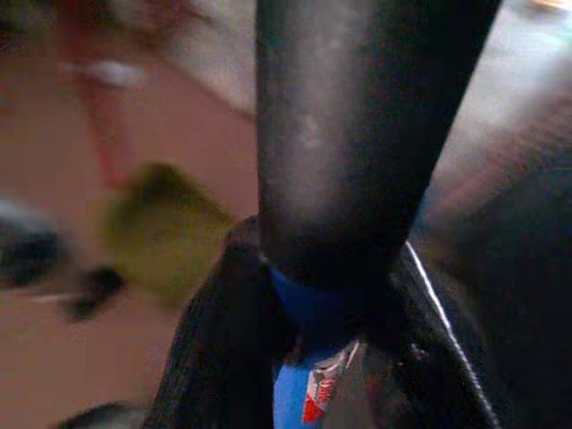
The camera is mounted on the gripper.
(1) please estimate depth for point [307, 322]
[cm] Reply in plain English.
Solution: The depth at point [307, 322] is 6.8cm.
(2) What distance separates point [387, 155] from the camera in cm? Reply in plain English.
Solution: In camera coordinates, point [387, 155] has a depth of 6.1cm.
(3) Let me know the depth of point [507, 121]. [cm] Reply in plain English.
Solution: The camera's distance to point [507, 121] comes out to 95.7cm.
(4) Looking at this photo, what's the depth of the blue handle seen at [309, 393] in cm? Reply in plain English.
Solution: The distance between the lens and the blue handle seen at [309, 393] is 9.2cm.
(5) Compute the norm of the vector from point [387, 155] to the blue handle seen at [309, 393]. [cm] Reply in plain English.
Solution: Measured point to point, point [387, 155] and the blue handle seen at [309, 393] are 6.5cm apart.
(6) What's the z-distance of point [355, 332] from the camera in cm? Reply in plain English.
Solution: The distance from the camera to point [355, 332] is 7.3cm.
